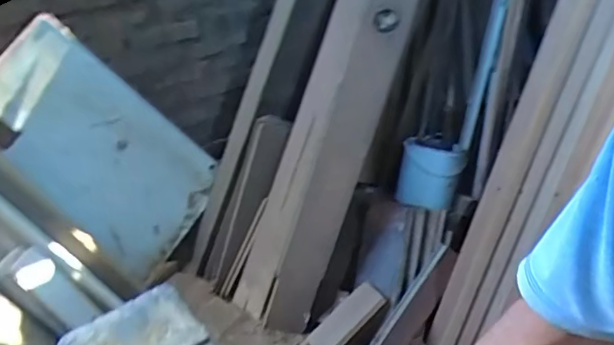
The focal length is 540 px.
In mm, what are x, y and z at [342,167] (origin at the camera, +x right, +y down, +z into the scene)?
(109, -13, 1623)

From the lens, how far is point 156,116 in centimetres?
131.7

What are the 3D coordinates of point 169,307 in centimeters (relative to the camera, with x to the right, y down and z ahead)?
(-21.0, 20.6, 80.9)

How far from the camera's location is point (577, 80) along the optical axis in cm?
115.4

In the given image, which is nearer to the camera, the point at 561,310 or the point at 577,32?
the point at 561,310

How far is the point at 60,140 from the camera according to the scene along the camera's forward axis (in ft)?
4.089

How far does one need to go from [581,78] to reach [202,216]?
1063 mm

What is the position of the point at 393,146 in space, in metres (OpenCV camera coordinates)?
(0.257, -0.077, 1.597)

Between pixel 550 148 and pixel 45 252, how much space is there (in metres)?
1.110

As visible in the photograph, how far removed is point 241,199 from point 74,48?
26.09 inches

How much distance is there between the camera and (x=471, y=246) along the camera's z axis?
4.217ft

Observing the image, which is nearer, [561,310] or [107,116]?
[561,310]

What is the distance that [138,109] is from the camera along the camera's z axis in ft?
4.212

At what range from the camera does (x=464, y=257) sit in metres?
1.304

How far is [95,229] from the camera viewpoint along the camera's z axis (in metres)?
1.364

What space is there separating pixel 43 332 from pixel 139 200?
1.454 ft

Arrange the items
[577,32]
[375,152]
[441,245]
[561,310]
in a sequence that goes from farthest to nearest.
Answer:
[375,152]
[441,245]
[577,32]
[561,310]

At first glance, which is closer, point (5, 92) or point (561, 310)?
point (561, 310)

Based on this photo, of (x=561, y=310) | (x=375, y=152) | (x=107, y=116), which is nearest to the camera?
(x=561, y=310)

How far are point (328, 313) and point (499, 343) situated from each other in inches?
38.59

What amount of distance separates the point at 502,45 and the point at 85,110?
1.140 metres

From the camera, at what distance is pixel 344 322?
138.3 cm

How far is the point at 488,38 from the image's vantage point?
1.593 meters
